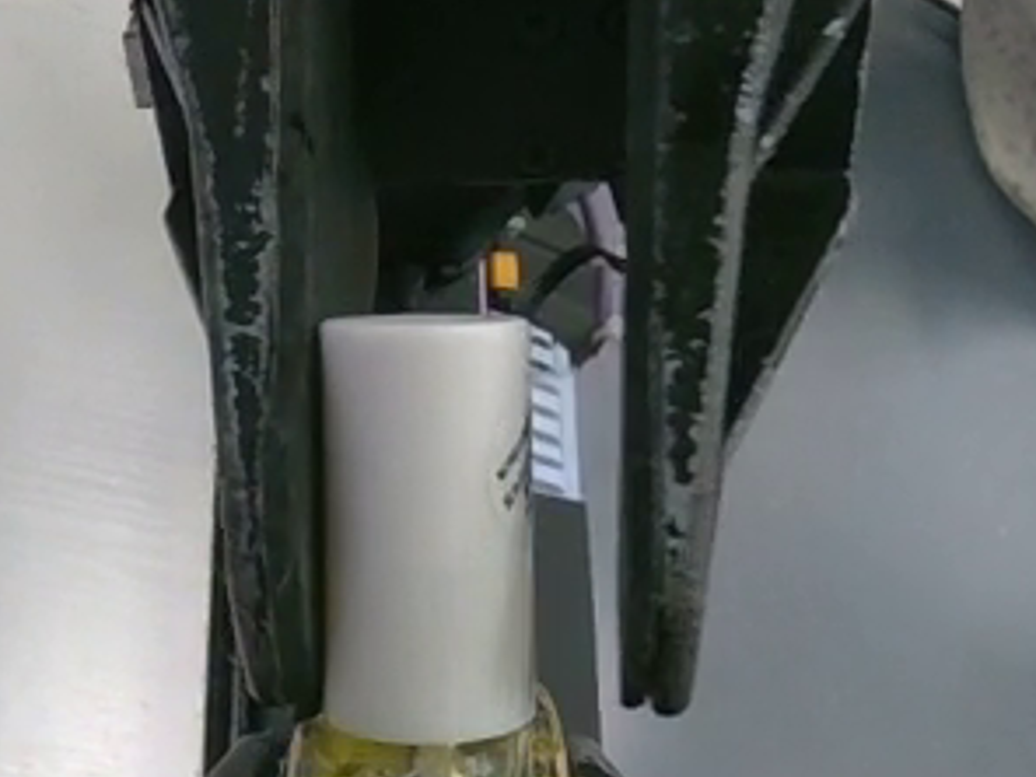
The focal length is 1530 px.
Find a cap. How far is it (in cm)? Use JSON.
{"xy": [425, 421], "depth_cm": 11.5}
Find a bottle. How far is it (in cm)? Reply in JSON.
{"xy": [425, 764], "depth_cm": 11.8}
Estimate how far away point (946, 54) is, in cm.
86.2
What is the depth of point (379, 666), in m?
0.118
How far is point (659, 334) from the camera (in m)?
0.115
